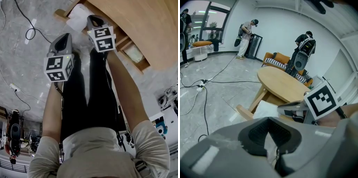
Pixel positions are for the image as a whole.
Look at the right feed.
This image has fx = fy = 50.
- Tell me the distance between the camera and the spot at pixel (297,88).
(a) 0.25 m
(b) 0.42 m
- (b) 0.42 m
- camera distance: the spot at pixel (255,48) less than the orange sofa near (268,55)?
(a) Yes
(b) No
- (b) No
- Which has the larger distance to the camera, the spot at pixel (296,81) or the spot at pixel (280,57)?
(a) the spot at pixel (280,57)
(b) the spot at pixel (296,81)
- (a) the spot at pixel (280,57)
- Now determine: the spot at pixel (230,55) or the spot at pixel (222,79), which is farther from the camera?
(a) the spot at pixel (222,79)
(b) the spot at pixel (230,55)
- (b) the spot at pixel (230,55)
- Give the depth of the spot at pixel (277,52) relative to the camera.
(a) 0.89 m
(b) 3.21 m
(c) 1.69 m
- (c) 1.69 m
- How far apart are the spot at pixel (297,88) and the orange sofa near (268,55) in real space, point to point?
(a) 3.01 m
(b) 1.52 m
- (b) 1.52 m
